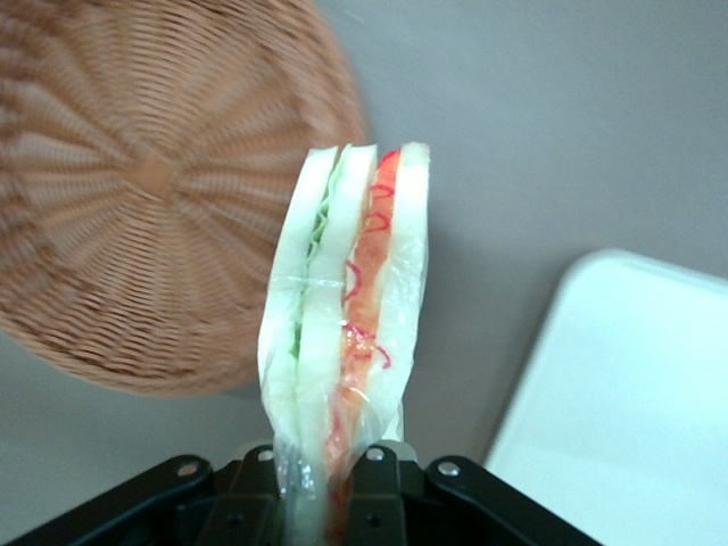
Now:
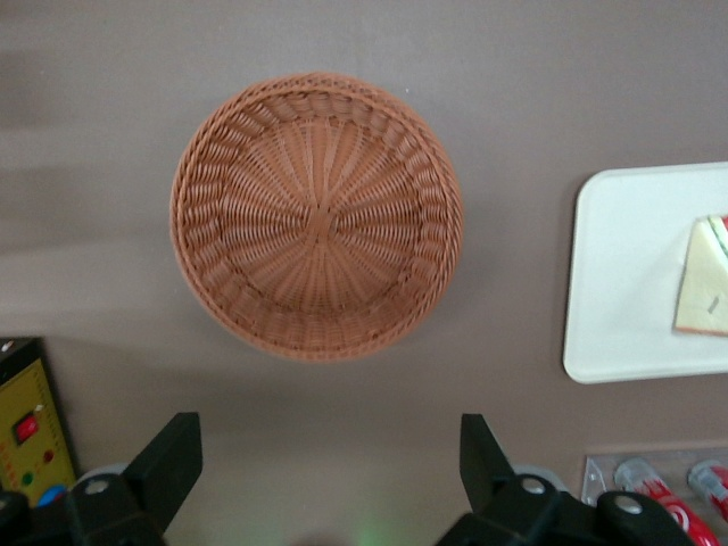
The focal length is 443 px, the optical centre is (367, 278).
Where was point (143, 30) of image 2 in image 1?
out of view
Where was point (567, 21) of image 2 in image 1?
out of view
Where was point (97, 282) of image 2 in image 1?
out of view
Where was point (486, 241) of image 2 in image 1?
hidden
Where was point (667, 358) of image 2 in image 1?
out of view
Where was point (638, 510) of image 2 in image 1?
on the gripper
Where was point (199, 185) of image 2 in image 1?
out of view
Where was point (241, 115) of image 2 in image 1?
out of view
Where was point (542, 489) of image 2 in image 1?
on the gripper
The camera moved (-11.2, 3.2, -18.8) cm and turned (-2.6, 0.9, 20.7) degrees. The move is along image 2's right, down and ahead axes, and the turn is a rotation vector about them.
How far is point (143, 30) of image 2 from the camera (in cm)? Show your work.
Same point in image 1: out of view, so can't triangulate
Depth ≈ 43.1 cm
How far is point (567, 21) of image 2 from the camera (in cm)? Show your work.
Same point in image 1: out of view, so can't triangulate
Depth ≈ 44.1 cm
